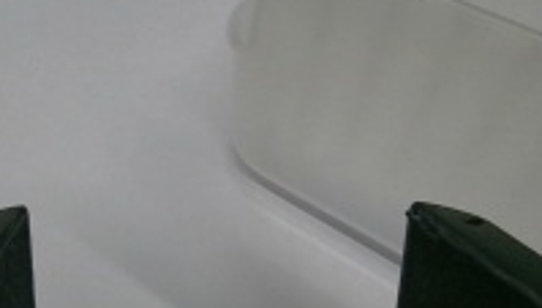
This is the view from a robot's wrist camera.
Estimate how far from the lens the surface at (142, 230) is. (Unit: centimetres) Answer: 18.7 centimetres.
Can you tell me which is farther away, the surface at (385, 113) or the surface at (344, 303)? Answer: The surface at (344, 303).
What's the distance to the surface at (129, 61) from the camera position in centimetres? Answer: 24.2 centimetres.
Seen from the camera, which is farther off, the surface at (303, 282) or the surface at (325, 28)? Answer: The surface at (303, 282).
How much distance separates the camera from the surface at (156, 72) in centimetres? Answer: 24.0 centimetres.
